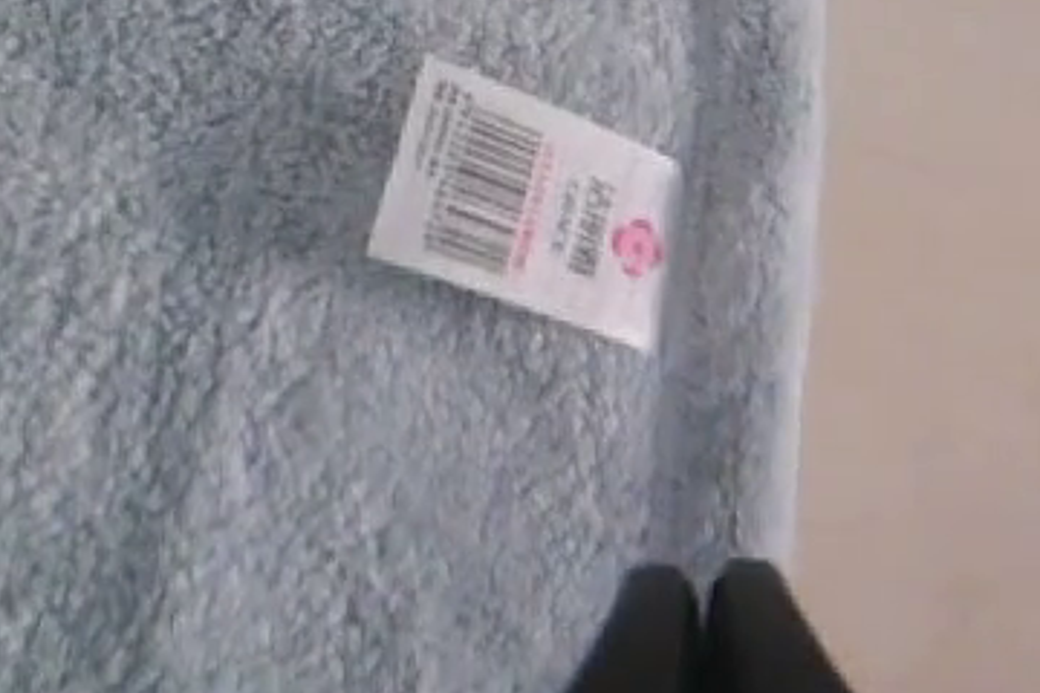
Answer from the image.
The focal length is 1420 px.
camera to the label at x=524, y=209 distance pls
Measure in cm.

21.0

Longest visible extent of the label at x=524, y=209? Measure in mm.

43

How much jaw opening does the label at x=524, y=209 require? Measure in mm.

31

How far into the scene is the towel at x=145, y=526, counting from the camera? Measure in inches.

7.7

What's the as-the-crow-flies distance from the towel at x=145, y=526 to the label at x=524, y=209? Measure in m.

0.068

